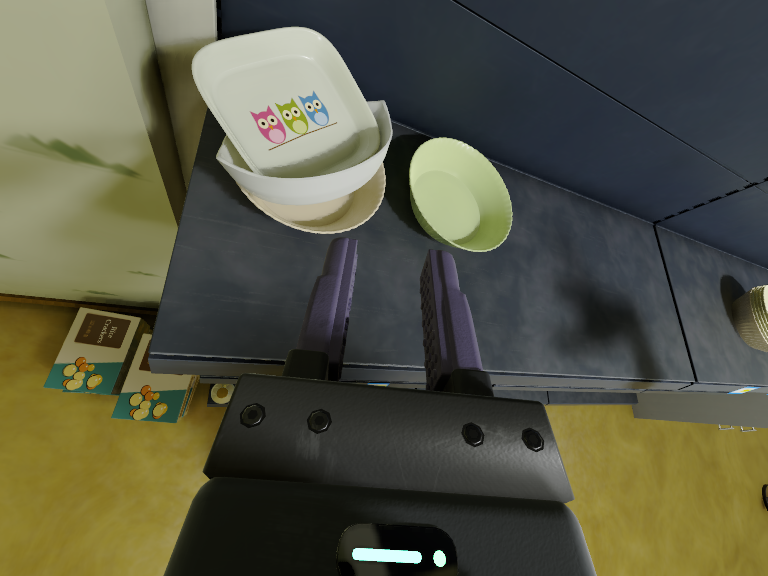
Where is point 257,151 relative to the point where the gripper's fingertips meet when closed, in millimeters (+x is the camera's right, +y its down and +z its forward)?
(-119, -114, 162)

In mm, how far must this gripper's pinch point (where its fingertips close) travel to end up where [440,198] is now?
343

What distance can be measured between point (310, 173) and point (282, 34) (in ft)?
0.42

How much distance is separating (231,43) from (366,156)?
146mm

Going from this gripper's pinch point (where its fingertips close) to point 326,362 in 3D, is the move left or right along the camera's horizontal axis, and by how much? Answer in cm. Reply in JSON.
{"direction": "left", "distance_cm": 1.7}

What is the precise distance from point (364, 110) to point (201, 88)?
156mm

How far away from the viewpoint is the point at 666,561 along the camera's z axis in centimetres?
210.5

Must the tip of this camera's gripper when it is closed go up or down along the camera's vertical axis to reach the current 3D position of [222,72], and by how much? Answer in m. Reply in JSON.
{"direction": "up", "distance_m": 0.179}

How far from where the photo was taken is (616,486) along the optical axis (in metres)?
2.10

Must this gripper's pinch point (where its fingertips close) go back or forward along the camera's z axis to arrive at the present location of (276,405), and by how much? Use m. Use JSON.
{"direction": "back", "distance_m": 0.066}

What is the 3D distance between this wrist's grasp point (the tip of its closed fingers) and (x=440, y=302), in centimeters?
3.4

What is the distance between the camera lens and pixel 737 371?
69.1 cm

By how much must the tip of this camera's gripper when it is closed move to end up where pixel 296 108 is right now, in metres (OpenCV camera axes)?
(-0.090, -0.167, 0.186)

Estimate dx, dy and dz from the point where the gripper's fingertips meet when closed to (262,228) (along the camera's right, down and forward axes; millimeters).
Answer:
(-129, -50, 199)

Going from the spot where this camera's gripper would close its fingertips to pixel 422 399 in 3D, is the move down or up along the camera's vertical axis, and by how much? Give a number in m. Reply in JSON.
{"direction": "down", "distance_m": 0.036}

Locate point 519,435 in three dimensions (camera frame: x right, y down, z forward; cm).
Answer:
(2.8, 3.1, 6.7)

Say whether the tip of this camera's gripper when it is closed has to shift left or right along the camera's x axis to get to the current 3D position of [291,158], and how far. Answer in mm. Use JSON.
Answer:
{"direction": "left", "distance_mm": 93}

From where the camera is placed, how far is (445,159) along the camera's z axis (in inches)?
17.65

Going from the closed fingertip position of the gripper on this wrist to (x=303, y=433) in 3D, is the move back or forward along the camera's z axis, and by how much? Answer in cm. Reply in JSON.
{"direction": "back", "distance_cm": 6.9}

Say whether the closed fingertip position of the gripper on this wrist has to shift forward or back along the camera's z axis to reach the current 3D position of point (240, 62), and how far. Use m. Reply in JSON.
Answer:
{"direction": "forward", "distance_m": 0.157}
